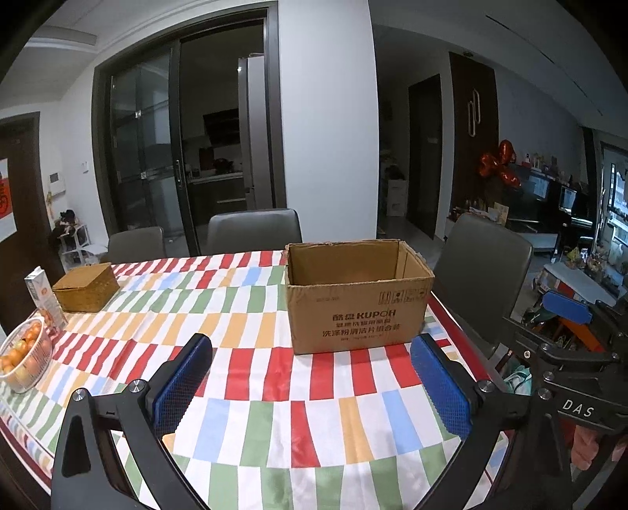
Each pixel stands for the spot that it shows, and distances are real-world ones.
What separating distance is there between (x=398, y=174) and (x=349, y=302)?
3686mm

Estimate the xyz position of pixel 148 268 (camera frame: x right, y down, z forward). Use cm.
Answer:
(-59.9, 0.5, 74.6)

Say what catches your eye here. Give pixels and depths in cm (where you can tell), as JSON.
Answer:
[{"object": "woven lidded basket", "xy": [86, 286]}, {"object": "juice carton", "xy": [45, 298]}, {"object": "open brown cardboard box", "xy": [355, 302], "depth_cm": 35.2}, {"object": "colourful checked cloth", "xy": [255, 412], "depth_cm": 30.4}]

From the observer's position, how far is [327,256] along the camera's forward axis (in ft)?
1.55

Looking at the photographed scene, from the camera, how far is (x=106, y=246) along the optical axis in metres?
1.52

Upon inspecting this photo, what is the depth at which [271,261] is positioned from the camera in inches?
29.37

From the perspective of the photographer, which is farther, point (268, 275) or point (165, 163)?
point (165, 163)

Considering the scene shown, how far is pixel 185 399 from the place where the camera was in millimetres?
80

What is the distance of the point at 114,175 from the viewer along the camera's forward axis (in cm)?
137.7

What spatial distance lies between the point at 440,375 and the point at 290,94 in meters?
1.53

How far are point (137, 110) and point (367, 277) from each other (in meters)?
1.98

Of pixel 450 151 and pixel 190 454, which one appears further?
pixel 450 151

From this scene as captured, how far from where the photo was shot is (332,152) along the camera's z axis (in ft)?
4.43

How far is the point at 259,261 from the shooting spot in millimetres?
750

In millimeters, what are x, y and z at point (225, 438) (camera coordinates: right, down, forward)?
(-120, 240, 261)

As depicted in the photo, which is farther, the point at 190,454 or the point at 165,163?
the point at 165,163

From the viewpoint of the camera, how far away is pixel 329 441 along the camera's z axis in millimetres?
262

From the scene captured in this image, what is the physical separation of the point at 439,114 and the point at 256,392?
308.0 centimetres
